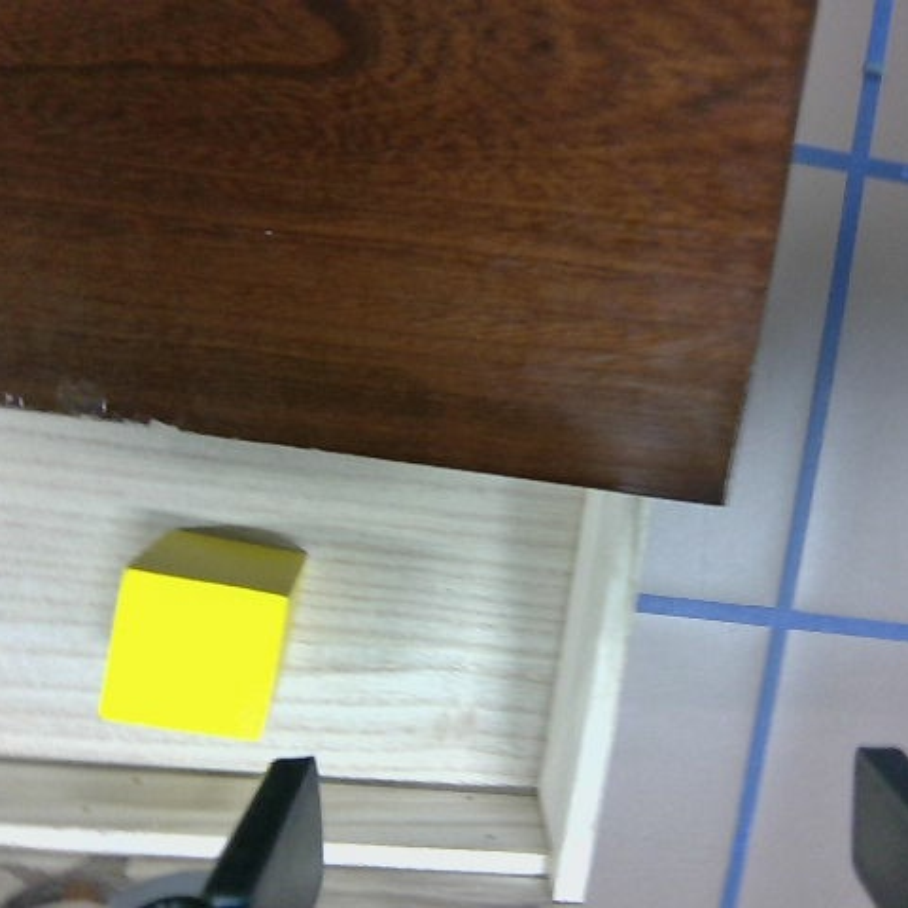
Q: would 20cm of forward travel leave the gripper short of the block at pixel (207, 596)
Return a boolean.
A: false
Q: to point at the block at pixel (207, 596) how must the gripper move in left right and up down
Roughly is fine.
A: 11cm to the left; 0cm up
